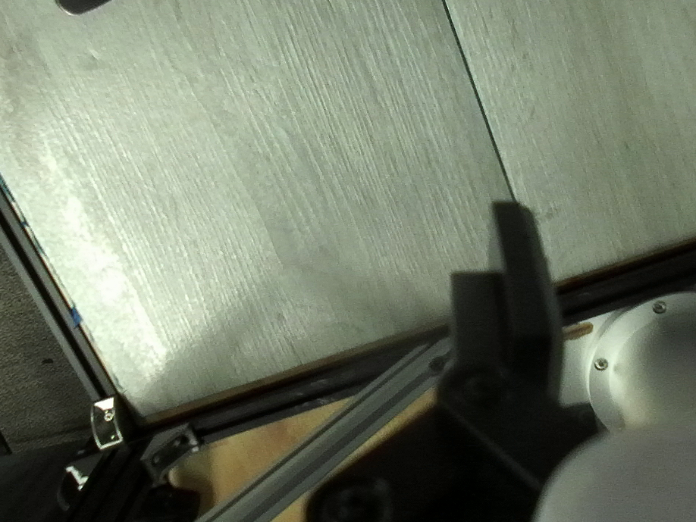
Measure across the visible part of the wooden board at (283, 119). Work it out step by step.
True span ≈ 30.2 cm
Edge pixels: (31, 226), (455, 47)
Span in pixels = √((455 - 31)² + (226 - 47)²) = 460 px
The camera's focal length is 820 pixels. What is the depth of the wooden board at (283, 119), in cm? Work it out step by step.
Depth = focal length · true span / span in pixels = 820 · 30.2 / 460 = 53.8 cm
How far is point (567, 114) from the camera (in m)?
0.505
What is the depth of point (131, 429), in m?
0.582
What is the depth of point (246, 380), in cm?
57.4
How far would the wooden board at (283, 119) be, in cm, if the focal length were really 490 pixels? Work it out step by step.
Depth = focal length · true span / span in pixels = 490 · 30.2 / 460 = 32.2 cm
